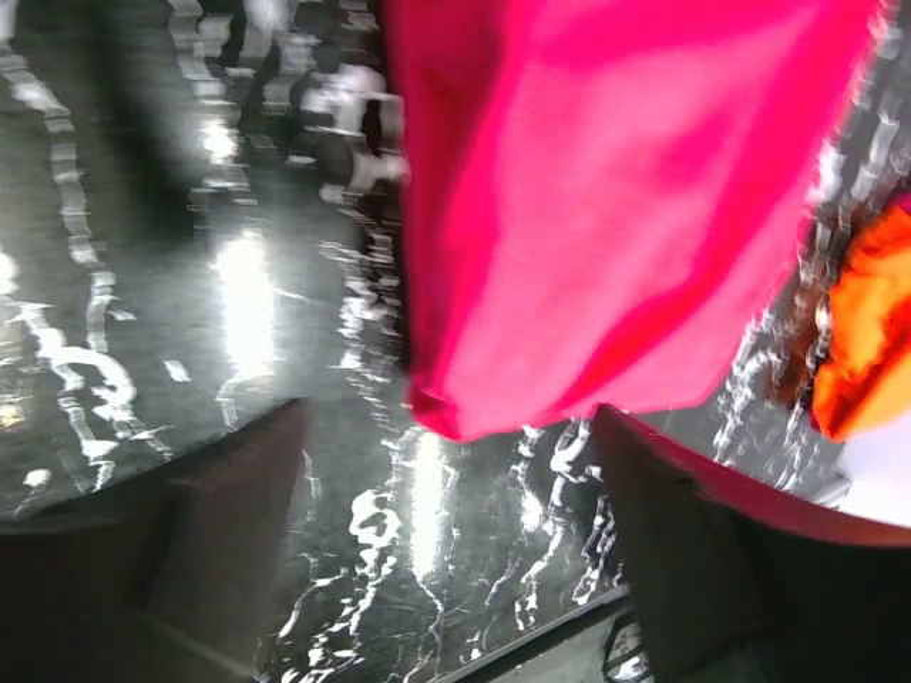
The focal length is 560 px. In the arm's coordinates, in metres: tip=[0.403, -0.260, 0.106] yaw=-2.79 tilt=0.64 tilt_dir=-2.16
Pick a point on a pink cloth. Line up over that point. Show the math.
Pink cloth: at (612, 155)
Spot straight below the gripper: (330, 296)
Offset right in the picture ~ 0.080 m
Offset up in the picture ~ 0.057 m
Picture right, in the arm's axes = (cos(yaw), sin(yaw)) = (cos(-2.79), sin(-2.79)) = (-0.939, -0.344)
Picture up, in the arm's axes = (-sin(yaw), cos(yaw)) = (0.344, -0.939)
Move = offset right * picture right + offset up * picture up = 0.080 * (-0.939, -0.344) + 0.057 * (0.344, -0.939) = (-0.056, -0.081) m
Goal = tip + move = (0.403, -0.260) + (-0.056, -0.081) = (0.347, -0.341) m
Distance to move = sqrt((-0.056)**2 + (-0.081)**2) = 0.098 m
Lined up before the move (within 0.02 m)? 0.098 >= 0.02, so no
